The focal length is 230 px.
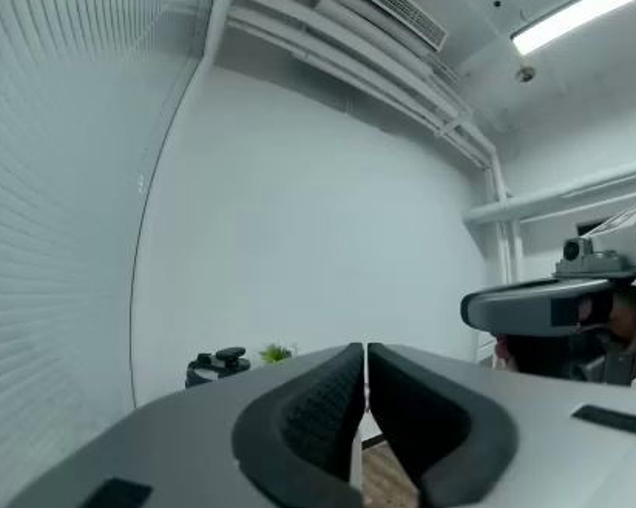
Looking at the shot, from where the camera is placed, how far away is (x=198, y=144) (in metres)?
1.204

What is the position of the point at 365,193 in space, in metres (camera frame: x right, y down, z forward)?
(0.347, -0.453, 1.680)

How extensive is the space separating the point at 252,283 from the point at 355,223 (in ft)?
2.633

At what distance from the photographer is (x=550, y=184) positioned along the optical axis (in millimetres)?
1590

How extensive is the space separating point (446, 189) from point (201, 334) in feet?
8.145

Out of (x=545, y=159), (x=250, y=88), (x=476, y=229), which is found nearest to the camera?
(x=250, y=88)

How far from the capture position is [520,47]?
0.837m

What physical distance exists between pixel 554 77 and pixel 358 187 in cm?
245.2

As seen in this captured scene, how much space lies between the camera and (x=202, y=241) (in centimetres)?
119.5

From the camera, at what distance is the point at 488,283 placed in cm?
235.0

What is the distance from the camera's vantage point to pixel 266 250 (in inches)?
52.76

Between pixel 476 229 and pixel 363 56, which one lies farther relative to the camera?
pixel 476 229

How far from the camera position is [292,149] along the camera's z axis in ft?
4.790

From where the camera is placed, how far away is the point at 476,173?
2.413 meters

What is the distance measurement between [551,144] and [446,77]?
4.627 feet

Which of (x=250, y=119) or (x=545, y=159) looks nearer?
(x=250, y=119)

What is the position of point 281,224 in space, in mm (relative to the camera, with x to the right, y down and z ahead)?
(-218, -173, 1390)

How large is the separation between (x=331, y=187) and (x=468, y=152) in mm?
1721

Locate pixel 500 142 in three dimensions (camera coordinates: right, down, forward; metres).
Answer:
(2.178, -1.336, 2.076)

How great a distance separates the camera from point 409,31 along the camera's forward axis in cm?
108.5

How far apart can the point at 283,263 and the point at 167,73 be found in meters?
1.084

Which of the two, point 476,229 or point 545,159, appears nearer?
point 545,159

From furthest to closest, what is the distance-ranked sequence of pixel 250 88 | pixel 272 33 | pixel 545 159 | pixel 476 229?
pixel 476 229
pixel 545 159
pixel 250 88
pixel 272 33
